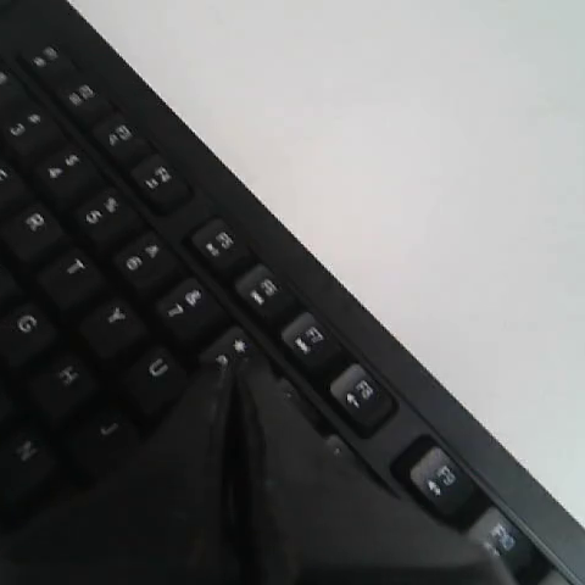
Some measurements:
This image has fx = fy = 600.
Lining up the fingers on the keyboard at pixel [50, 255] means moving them 2.0 in left and 0.7 in up.
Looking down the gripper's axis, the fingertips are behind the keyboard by 2.3 in.
